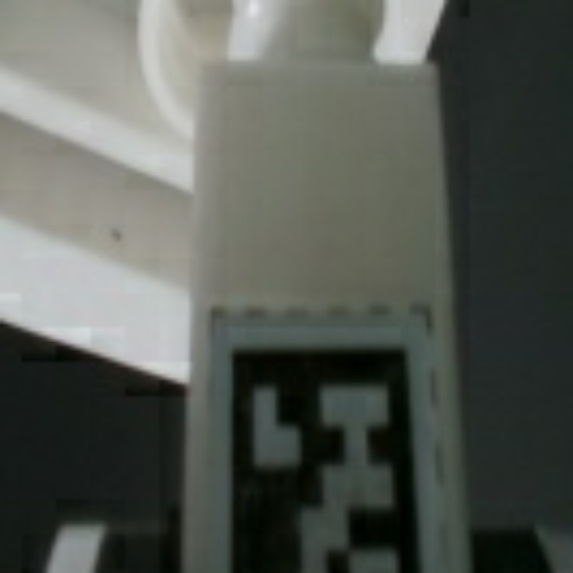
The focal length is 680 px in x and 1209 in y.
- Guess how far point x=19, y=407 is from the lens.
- 9.2 in.
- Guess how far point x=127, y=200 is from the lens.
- 7.2 in.
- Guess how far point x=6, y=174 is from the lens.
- 6.6 in.
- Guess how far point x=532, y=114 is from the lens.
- 7.8 in.
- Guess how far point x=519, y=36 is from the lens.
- 7.4 in.
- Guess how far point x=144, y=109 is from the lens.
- 6.3 in.
